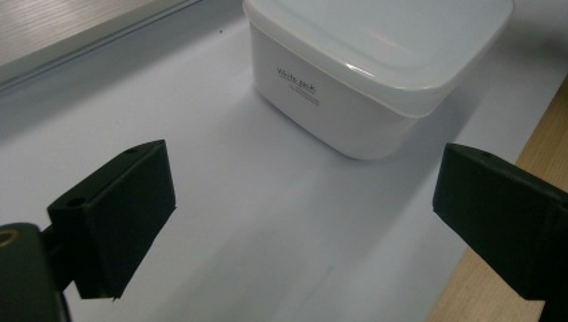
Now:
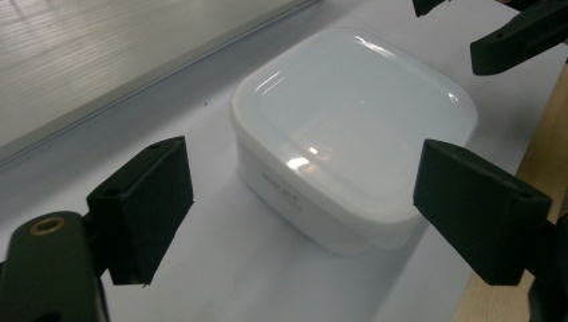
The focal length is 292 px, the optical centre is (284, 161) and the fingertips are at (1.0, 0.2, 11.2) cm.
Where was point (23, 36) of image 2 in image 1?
out of view
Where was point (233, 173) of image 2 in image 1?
[249, 90]
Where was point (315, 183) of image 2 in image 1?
[335, 55]
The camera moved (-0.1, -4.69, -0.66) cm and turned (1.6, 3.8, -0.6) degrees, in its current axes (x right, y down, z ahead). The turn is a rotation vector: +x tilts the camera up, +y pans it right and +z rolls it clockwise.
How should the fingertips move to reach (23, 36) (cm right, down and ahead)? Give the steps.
Same point in image 1: out of view, so can't triangulate
Depth ≈ 23.1 cm
Right of the camera ≈ -20.8 cm
Down from the camera ≈ -9.9 cm
From the fingertips = (right, down, depth) − fingertips = (-20.8, -9.9, 23.1) − (1.0, 0.2, 11.2) = (-21.8, -10.1, 11.9) cm
Between the fingers? no
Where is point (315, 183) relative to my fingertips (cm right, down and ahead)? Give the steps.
Same point in image 1: (335, 55)
Lens distortion: small
With the camera's turn undone = (335, 55) rotated by (-1.6, -3.8, 0.6) degrees = (316, 66)
Disparity in y = 66 − 183 = -117 px
Pixels from centre = 66 − 161 = -95 px
Depth = (focal length × move down − pixels from centre × move ahead) ÷ disparity = (292 × (-4.69) − (-95) × (-0.66)) ÷ (-117) = (-1369.48 − 62.7) ÷ (-117) = -1432.18 ÷ (-117) = 12.2 cm
Right of the camera = (x − centre x) × depth ÷ focal length = (315 − 284) × 12.2 ÷ 292 = 1.3 cm
Down from the camera = (y − centre y) × depth ÷ focal length = (183 − 161) × 12.2 ÷ 292 = 0.9 cm
From the fingertips = (right, down, depth) − fingertips = (1.3, 0.9, 12.2) − (1.0, 0.2, 11.2) = (0.3, 0.7, 1.0) cm
Between the fingers? maybe
